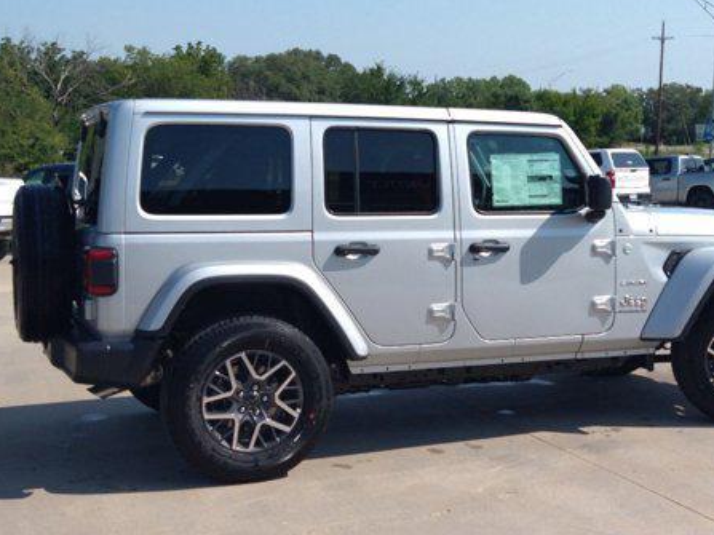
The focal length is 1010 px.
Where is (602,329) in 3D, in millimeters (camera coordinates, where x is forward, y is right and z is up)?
(6117, 1499, -380)

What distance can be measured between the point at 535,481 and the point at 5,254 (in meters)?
15.4

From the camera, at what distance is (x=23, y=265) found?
5507 millimetres

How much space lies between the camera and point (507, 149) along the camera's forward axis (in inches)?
237

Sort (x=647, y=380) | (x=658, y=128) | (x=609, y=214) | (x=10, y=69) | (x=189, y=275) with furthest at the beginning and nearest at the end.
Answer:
(x=658, y=128), (x=10, y=69), (x=647, y=380), (x=609, y=214), (x=189, y=275)

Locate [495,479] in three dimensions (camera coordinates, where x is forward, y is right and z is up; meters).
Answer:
(5.40, 0.74, -1.14)

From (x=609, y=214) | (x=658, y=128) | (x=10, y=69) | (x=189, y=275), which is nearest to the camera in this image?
(x=189, y=275)

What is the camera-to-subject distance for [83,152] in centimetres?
619

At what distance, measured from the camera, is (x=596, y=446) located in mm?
6004

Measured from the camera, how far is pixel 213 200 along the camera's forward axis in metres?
5.38

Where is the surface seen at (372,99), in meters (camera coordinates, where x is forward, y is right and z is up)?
(43.09, 0.68, 7.15)

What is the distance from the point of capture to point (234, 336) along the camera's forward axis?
5.26 m

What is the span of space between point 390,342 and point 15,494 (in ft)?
6.99

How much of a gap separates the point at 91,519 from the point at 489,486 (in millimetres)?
1999

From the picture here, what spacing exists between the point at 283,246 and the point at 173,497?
141 cm

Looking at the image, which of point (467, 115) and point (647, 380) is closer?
point (467, 115)

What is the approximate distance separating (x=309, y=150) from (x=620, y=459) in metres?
2.48

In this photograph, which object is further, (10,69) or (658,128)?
(658,128)

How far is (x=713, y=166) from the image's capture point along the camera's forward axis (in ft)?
99.7

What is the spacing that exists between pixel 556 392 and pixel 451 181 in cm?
244

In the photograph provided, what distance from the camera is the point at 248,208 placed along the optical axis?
17.8ft

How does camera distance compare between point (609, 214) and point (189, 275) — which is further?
point (609, 214)

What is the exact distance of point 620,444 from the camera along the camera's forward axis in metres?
6.02
